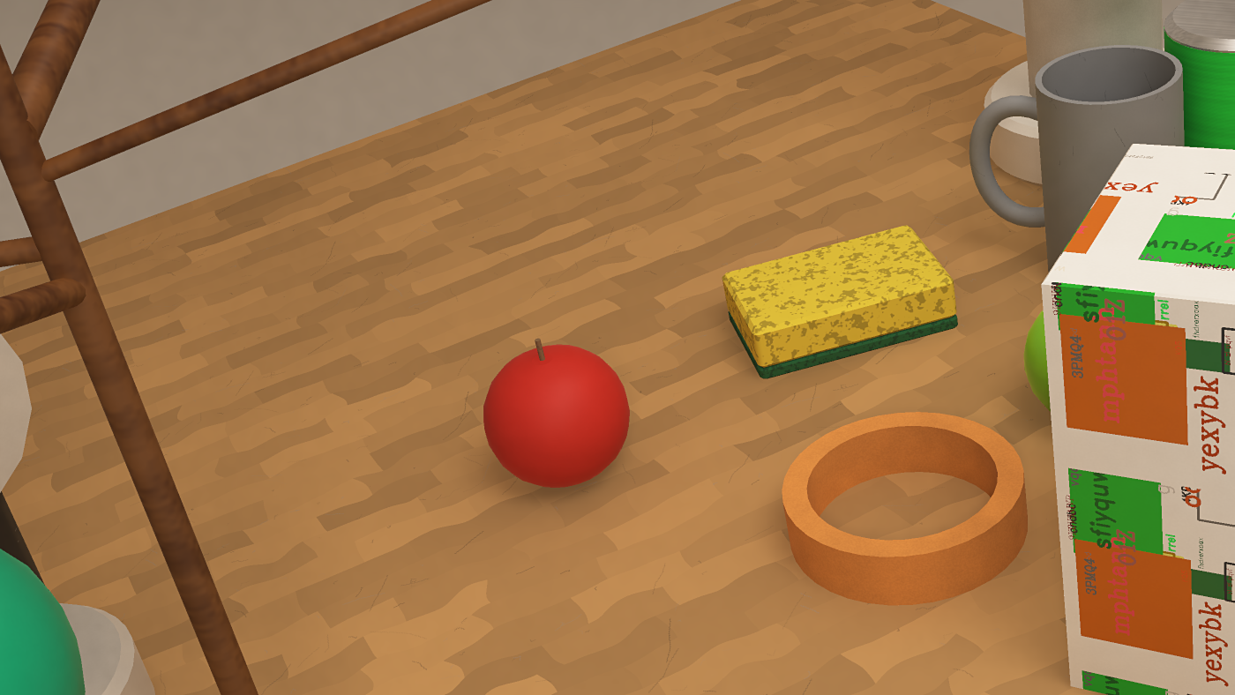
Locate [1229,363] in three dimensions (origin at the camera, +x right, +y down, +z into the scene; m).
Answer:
(0.180, 0.005, 0.509)

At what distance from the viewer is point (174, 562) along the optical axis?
1.534 feet

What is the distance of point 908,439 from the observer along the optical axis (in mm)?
727

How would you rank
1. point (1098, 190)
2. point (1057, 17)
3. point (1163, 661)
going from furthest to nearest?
point (1057, 17)
point (1098, 190)
point (1163, 661)

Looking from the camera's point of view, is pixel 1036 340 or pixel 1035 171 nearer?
pixel 1036 340

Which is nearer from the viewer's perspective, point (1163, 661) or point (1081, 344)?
point (1081, 344)

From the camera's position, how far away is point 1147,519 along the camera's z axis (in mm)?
555

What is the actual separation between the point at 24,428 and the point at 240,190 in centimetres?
53.9

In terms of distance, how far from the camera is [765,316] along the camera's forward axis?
816 millimetres

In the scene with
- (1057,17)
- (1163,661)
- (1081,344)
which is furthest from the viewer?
(1057,17)

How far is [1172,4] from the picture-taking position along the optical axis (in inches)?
119.97

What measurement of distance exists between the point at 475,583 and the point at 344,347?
23.6cm

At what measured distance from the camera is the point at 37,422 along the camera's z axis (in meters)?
0.92

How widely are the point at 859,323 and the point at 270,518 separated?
290mm

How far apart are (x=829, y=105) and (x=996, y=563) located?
0.47 m

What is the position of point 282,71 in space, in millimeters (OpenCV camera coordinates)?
(-76, -63, 394)

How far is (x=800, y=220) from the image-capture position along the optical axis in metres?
0.95

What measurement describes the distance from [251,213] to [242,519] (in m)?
0.34

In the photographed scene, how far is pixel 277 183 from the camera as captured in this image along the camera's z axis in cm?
113.1

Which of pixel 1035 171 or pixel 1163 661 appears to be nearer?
pixel 1163 661

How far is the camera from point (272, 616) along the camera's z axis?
73.5 cm

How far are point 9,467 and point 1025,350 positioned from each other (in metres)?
0.41

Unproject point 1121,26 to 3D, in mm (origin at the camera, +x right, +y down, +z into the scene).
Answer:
(259, -165, 888)
